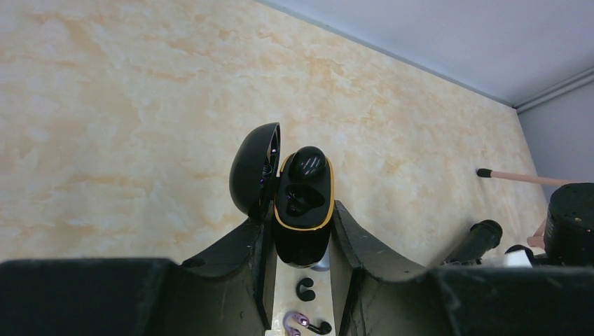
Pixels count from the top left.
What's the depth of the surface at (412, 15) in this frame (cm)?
58.4 centimeters
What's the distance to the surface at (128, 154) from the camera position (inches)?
12.7 inches
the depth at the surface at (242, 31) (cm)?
45.8 centimeters
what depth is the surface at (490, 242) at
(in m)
0.519 meters
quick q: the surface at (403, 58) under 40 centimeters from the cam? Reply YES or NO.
NO
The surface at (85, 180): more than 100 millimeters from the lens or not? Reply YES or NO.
YES
